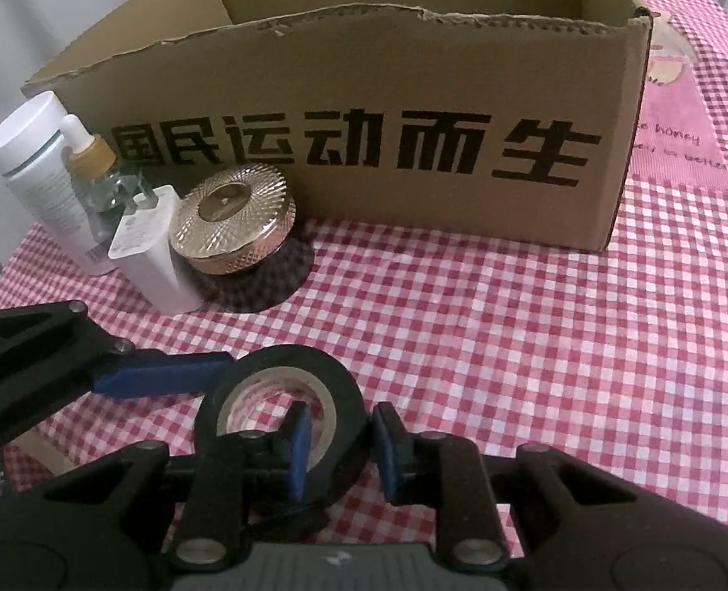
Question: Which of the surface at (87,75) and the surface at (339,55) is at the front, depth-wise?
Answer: The surface at (339,55)

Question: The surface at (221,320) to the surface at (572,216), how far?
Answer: 0.161 m

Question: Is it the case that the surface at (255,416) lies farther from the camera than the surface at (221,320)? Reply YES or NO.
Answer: NO

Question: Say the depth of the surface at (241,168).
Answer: 0.203 m

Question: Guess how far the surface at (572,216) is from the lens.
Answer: 0.176 m

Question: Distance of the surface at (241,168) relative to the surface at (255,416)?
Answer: 0.111 m

